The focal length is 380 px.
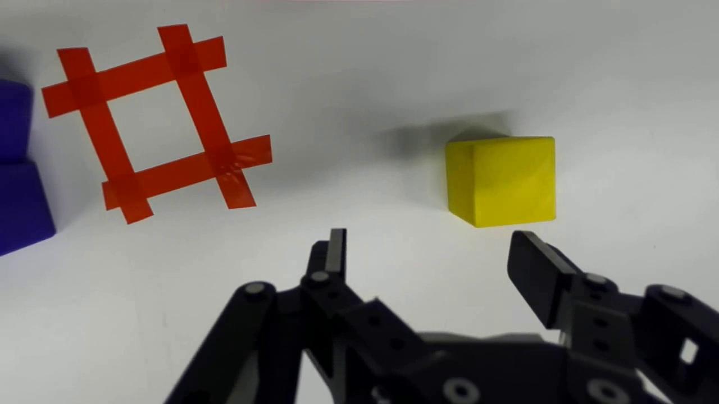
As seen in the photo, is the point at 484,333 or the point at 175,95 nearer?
the point at 175,95

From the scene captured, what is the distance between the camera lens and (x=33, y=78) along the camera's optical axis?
241mm

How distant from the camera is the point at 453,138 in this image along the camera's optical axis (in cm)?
26.6

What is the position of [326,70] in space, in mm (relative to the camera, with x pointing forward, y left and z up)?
(252, 18, 86)

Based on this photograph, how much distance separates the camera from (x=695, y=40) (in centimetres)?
26.6

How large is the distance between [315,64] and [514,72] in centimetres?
13.4

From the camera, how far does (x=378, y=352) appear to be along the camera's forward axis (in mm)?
81

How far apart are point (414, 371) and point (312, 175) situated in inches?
7.87

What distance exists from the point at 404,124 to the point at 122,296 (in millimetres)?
230

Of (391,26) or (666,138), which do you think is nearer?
(391,26)

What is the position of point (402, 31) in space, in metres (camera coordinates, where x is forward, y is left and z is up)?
(0.251, -0.032, 0.111)

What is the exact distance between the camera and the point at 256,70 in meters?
0.249

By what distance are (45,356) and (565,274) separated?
13.14 inches

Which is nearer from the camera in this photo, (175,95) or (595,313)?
(595,313)

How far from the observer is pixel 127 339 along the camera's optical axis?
274 mm

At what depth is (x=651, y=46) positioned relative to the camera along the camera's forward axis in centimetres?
26.4

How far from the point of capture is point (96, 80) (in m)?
0.243
